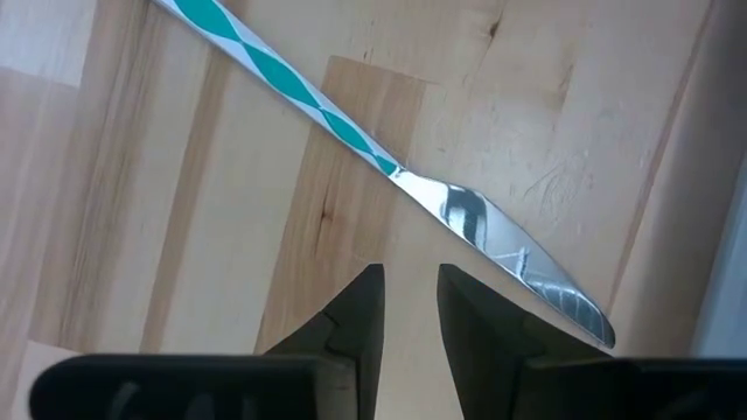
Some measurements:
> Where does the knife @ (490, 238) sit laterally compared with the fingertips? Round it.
3 centimetres to the right, roughly.
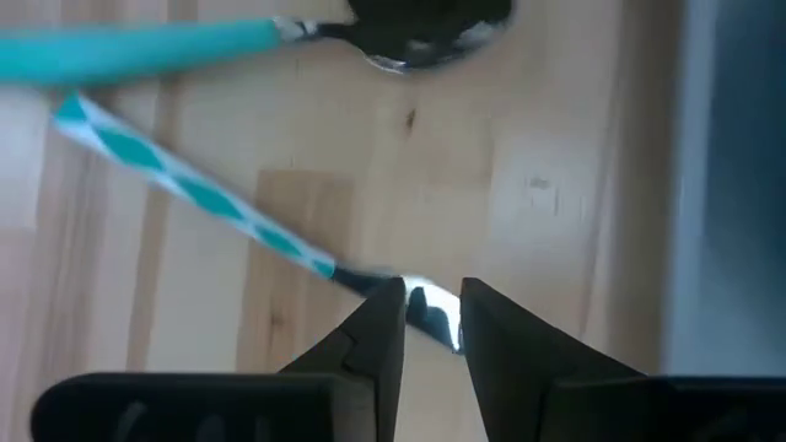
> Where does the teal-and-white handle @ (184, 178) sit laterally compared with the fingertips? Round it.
9 centimetres to the left, roughly.
